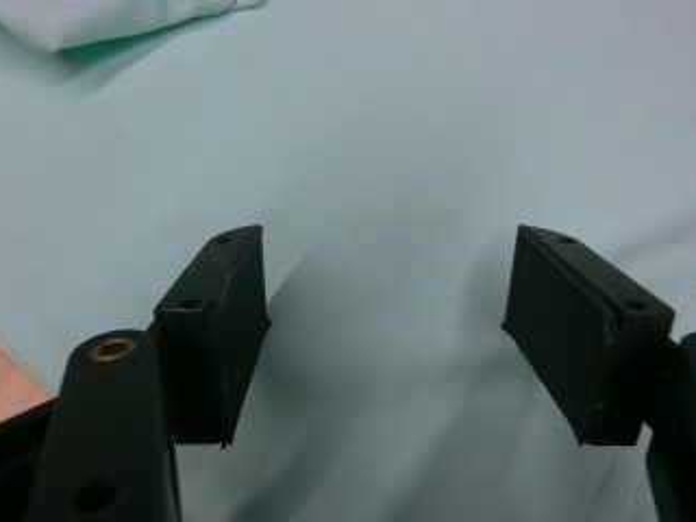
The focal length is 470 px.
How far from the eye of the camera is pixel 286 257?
0.100 metres

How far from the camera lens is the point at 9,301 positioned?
0.109 metres

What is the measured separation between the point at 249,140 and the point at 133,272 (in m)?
0.046

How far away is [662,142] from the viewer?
0.413 feet

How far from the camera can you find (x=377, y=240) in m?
0.101

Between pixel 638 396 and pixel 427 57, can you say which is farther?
pixel 427 57

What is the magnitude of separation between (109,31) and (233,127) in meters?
0.054

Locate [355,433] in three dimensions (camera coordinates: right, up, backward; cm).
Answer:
(0.2, -3.5, -9.4)

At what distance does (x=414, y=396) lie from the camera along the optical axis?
0.298 ft

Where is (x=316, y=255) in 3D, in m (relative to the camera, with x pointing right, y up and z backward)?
(-0.007, 0.001, -0.100)

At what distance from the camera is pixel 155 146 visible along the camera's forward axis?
0.414ft

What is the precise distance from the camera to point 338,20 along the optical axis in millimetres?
145

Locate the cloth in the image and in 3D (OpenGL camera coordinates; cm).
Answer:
(412, 140), at (1.7, 3.2, -12.6)

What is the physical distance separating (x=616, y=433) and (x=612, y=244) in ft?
0.160

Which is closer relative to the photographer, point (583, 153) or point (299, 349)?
point (299, 349)

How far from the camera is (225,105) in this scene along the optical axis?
0.132m

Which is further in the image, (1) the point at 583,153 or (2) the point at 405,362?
(1) the point at 583,153

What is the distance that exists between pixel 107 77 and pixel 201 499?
118mm
